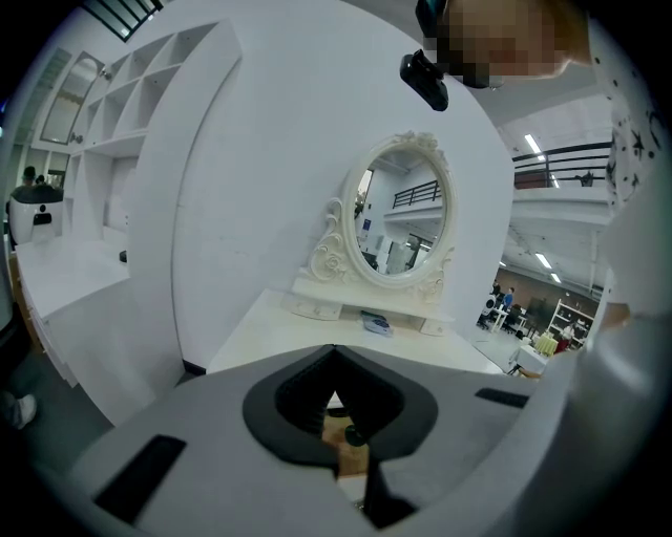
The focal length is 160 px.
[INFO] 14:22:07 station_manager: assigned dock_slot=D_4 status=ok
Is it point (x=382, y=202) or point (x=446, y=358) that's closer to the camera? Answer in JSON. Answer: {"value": "point (x=446, y=358)"}
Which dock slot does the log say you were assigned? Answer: Dock slot D_4
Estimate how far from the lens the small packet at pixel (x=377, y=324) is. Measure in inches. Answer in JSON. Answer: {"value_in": 23.3}
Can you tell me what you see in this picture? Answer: I see a white dressing table with an ornate mirror against a white wall, white shelving on the left, and an open workspace with people in the background on the right.
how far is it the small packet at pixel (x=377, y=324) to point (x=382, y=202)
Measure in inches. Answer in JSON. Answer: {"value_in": 19.7}
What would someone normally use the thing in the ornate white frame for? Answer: It is a mirror, used for looking at your own reflection.
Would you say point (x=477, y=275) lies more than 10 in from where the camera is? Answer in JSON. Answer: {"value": true}
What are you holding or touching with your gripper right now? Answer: My gripper doesn't appear to be holding or touching anything.
